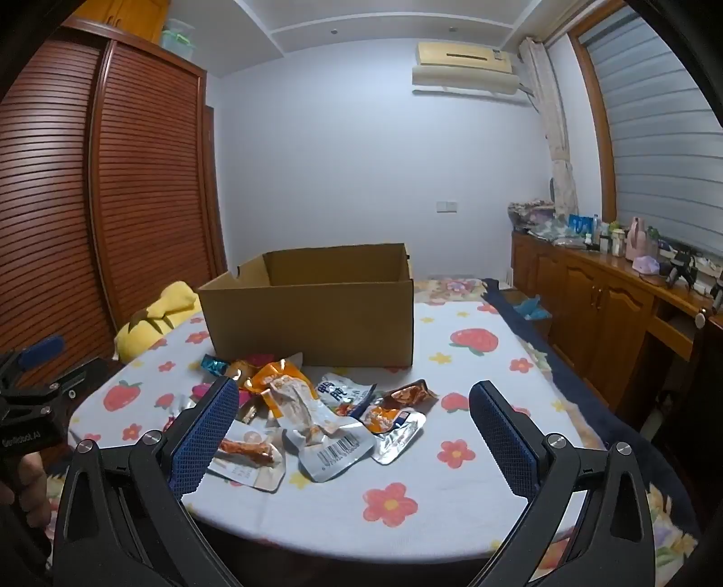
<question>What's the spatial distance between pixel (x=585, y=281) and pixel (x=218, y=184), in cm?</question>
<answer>approx. 286.0cm</answer>
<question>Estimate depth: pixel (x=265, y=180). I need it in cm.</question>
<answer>approx. 213.2cm</answer>
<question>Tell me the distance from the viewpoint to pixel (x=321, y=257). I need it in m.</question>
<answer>approx. 0.561m</answer>
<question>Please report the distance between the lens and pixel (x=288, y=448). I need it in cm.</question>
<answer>approx. 24.5cm</answer>
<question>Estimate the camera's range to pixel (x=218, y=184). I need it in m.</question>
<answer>approx. 2.175m</answer>
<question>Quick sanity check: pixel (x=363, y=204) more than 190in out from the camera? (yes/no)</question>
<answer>no</answer>
